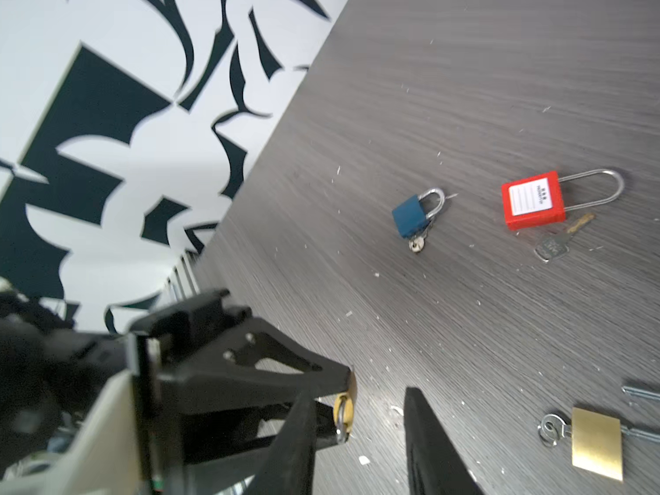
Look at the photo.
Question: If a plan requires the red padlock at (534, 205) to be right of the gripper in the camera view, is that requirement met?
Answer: Yes.

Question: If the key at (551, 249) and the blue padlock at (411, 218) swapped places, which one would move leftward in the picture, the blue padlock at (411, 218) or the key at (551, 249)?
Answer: The key.

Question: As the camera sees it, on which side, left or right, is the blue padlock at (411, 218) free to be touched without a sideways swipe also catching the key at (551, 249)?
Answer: Left.

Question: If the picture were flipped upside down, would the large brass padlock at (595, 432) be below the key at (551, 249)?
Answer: No.

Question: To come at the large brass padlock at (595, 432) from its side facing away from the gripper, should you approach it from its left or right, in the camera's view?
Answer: Right.

